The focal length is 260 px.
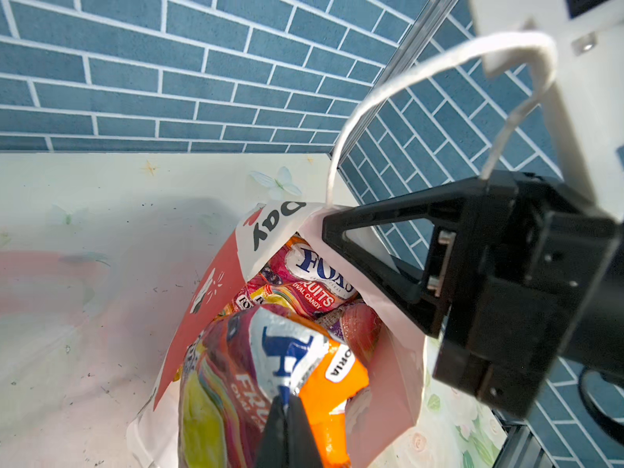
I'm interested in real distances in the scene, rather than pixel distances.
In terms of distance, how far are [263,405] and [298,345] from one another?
21mm

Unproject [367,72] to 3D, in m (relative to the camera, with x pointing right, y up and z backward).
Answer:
(0.120, 0.333, -0.632)

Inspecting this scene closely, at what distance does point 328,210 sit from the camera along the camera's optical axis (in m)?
0.164

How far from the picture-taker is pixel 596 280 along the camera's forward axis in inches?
3.43

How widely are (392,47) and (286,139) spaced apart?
0.936 ft

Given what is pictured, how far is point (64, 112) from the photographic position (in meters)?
0.360

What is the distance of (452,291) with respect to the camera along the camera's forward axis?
0.388 ft

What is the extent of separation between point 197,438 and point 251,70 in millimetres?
511

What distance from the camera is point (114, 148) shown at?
17.31 inches

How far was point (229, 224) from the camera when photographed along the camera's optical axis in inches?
17.98

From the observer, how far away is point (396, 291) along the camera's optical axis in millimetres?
144

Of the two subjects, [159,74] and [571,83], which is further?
[159,74]

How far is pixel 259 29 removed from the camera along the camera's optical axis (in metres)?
0.426

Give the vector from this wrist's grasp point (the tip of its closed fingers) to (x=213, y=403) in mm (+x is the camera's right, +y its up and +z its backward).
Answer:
(-28, -5, -7)

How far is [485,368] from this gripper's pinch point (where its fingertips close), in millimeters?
76

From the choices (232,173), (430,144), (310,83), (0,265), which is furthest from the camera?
(430,144)

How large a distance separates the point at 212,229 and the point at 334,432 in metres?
0.391

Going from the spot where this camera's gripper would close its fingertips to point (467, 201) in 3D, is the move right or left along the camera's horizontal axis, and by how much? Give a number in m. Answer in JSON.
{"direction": "right", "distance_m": 0.070}

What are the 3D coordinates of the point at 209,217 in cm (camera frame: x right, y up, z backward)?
(-18.1, 2.6, -44.4)

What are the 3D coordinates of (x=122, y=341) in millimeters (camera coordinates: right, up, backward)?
(-230, -121, -287)

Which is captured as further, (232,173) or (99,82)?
(232,173)

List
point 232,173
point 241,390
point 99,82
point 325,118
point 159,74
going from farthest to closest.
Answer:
point 325,118 → point 232,173 → point 159,74 → point 99,82 → point 241,390

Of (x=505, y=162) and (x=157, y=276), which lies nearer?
(x=157, y=276)

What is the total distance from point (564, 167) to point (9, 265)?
47.8 cm

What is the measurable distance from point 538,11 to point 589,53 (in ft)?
0.062

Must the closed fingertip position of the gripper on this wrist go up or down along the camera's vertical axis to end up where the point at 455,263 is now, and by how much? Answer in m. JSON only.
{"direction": "up", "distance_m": 0.046}

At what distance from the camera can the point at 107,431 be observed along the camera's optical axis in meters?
0.238
